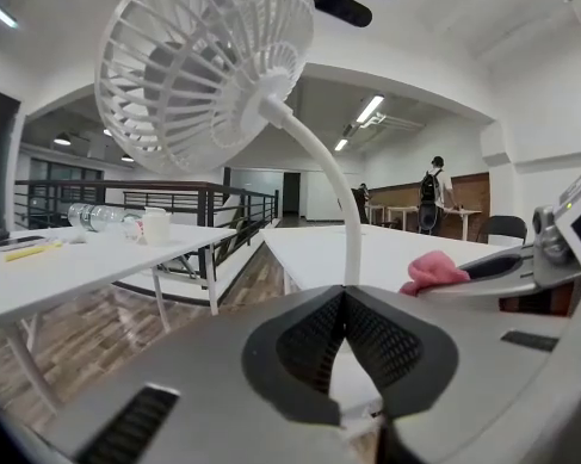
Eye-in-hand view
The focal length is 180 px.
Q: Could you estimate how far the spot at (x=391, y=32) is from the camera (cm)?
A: 98.5
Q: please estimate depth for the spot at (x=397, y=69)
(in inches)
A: 42.7
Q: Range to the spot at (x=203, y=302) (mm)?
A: 1434
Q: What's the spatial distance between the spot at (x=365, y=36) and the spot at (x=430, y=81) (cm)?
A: 86.7
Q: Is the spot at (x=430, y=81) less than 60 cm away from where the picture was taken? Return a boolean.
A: False
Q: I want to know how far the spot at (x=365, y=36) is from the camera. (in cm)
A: 103.6
